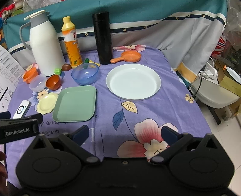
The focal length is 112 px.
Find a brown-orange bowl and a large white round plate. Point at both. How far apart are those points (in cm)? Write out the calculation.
Brown-orange bowl: at (53, 82), depth ≈ 37.9 cm
Large white round plate: at (133, 81), depth ≈ 39.2 cm
Gap across the image ≈ 31.6 cm
Depth gap = 39.2 − 37.9 = 1.3 cm
Distance = √(gap across the image² + depth gap²) = √(31.6² + 1.3²) = 31.6 cm
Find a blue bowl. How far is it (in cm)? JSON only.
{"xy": [85, 74], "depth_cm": 43.0}
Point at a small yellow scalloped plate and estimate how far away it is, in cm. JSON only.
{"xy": [47, 103], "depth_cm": 33.2}
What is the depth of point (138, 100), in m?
0.33
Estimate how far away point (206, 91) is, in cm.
43.5
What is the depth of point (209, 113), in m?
0.86
